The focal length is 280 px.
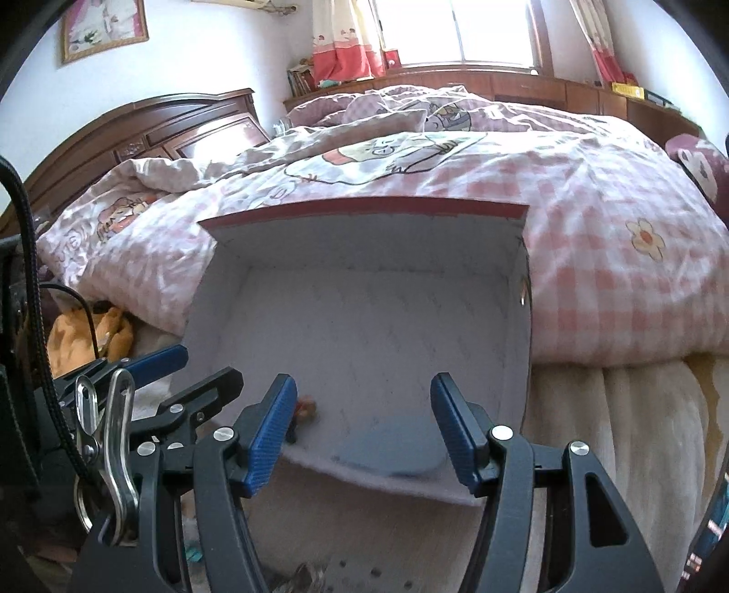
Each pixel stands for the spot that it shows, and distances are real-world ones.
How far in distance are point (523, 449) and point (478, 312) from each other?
0.502 feet

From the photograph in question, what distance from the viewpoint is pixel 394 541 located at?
0.453 feet

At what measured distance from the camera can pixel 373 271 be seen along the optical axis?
25.1 centimetres

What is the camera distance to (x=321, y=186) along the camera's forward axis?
0.33 m

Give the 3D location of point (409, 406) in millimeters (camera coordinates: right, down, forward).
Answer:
(33, 72, 193)

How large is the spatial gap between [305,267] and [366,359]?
0.380 ft

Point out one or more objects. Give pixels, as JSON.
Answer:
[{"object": "dark wooden headboard", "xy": [151, 128]}]

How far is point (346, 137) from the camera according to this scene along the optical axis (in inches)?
17.39

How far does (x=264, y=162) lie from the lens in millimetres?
495

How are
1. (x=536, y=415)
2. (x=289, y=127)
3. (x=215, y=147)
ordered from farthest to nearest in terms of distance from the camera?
(x=289, y=127) > (x=215, y=147) > (x=536, y=415)

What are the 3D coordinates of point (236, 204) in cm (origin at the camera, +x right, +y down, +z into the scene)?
(-20.4, -16.2, 38.9)

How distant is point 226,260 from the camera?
273 millimetres

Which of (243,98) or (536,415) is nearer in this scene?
(536,415)

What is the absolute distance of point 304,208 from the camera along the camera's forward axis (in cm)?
18.8

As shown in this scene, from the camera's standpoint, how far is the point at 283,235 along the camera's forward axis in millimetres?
229

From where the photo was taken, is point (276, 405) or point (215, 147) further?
point (215, 147)

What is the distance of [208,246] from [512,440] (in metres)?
0.40

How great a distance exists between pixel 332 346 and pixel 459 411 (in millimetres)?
159
